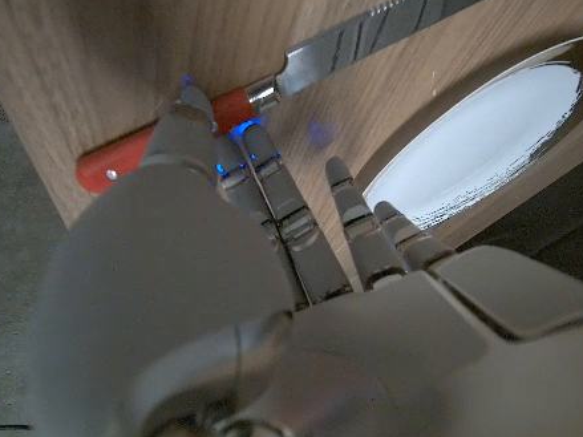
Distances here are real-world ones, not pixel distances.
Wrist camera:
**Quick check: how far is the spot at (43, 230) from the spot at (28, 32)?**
130.5 centimetres

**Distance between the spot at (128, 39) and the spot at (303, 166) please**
12.0 centimetres

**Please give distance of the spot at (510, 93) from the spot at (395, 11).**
14.3 centimetres

